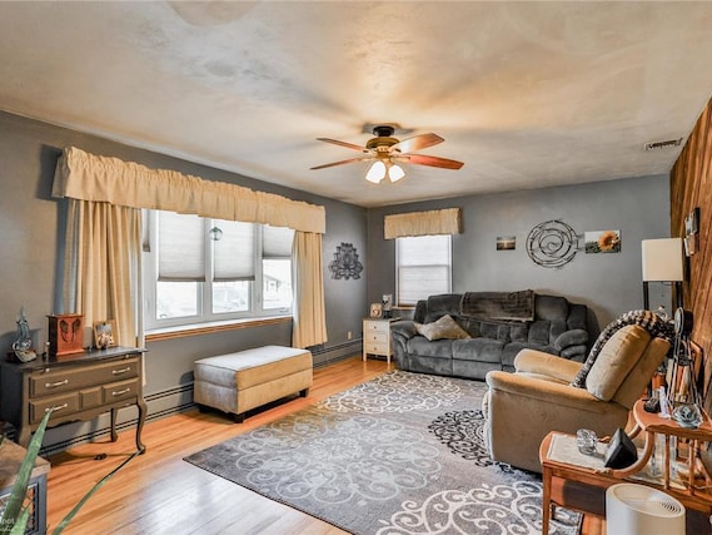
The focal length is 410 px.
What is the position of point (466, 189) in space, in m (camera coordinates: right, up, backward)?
(1.51, 1.06, -5.60)

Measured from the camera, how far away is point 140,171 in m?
3.52

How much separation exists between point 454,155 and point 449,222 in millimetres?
2129

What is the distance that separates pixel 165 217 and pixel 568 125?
3.68 meters

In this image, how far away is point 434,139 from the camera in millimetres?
2754

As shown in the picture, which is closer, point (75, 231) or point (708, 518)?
point (708, 518)

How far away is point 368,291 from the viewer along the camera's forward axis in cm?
695

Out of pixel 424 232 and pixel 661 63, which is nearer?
pixel 661 63

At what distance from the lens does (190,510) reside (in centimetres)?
230

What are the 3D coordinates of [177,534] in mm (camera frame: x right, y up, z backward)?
(-920, -1370, -2089)

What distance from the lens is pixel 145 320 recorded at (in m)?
3.81

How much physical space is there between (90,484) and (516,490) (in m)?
2.68

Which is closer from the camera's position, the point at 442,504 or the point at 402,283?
the point at 442,504

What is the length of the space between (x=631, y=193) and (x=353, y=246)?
3.80m

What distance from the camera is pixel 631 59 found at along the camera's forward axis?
2212 mm

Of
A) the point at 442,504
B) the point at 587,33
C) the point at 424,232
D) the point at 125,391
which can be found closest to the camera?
the point at 587,33

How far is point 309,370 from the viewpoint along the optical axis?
440cm

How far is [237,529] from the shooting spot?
213 centimetres

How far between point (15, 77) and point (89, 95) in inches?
14.3

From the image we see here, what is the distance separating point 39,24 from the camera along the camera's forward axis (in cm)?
186

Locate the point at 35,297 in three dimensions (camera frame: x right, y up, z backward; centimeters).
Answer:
(-234, -22, -297)

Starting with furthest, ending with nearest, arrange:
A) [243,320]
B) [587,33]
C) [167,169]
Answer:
[243,320] > [167,169] > [587,33]

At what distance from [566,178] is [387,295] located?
3.08 metres
